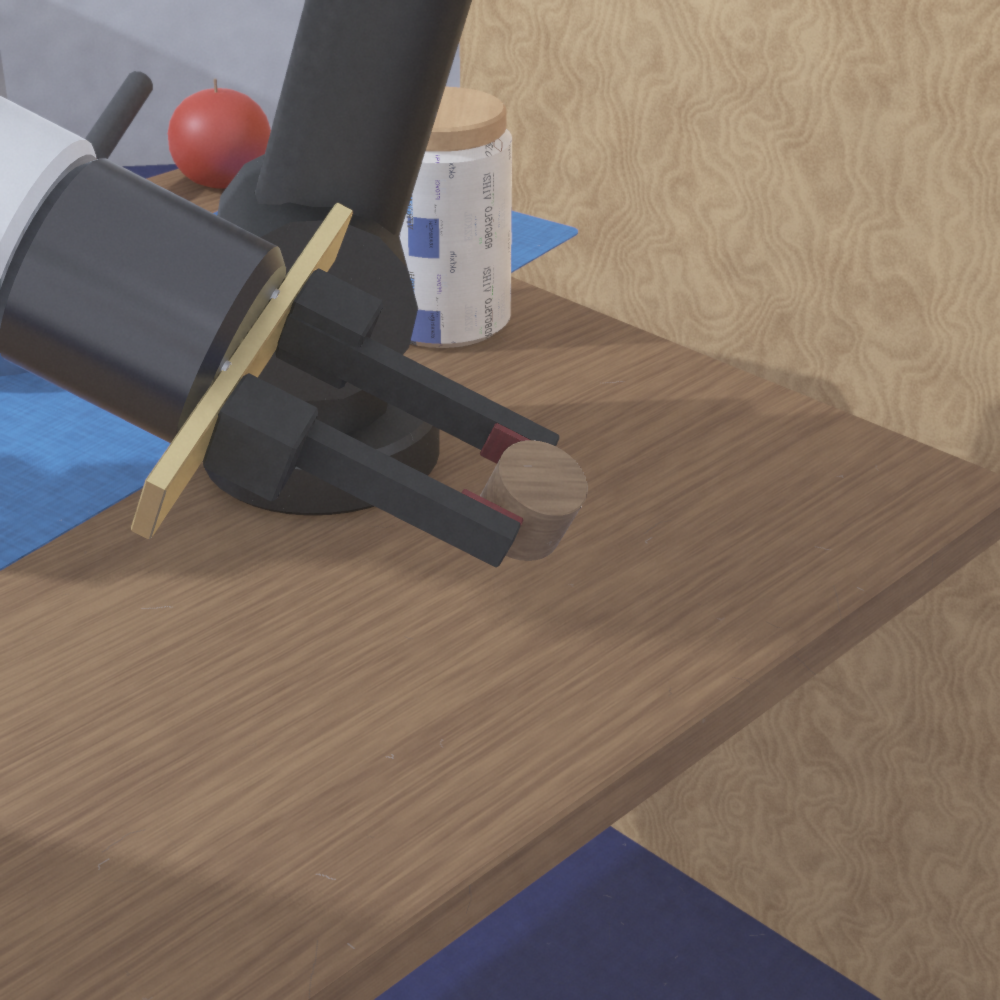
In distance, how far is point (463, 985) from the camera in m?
1.65

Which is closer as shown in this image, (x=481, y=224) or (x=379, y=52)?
(x=379, y=52)

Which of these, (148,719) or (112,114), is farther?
(112,114)

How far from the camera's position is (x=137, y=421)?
47.3cm

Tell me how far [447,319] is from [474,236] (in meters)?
0.06

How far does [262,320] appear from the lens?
47.9cm

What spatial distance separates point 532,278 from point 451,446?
64.7 cm

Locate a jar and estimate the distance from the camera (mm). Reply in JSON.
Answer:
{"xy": [462, 223], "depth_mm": 1041}

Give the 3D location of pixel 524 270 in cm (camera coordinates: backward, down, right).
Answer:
(-160.7, -21.6, 2.3)

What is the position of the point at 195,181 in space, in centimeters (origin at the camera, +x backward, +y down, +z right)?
(-131.3, -24.5, -23.5)

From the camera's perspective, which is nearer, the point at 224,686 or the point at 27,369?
the point at 27,369

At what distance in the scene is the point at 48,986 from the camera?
63.5 cm

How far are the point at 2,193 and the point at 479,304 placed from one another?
0.64m

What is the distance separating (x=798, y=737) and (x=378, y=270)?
866 mm

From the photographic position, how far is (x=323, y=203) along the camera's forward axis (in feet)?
2.79

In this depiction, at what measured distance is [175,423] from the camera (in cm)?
46.4

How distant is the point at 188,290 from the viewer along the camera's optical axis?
0.45 m

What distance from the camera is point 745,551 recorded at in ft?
2.92
